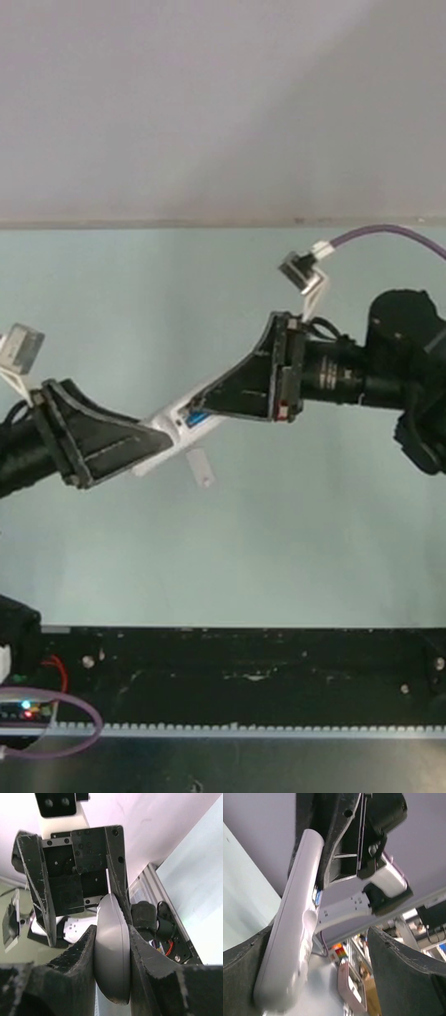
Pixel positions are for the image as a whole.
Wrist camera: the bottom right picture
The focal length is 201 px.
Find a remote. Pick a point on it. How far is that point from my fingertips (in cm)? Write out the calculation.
Where the fingertips would meet: at (321, 930), depth ≈ 14.9 cm
Remote: at (296, 925), depth ≈ 12.1 cm
Ahead = object depth − fingertip depth = 12.1 − 14.9 = -2.8 cm
Right of the fingertips ≈ -1.5 cm
Down from the fingertips ≈ -0.6 cm
Straight-line distance = √(ahead² + right² + down²) = √((-2.8)² + (-1.5)² + (-0.6)²) = 3.2 cm
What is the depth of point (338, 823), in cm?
18.1
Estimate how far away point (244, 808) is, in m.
0.77
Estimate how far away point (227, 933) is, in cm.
51.7
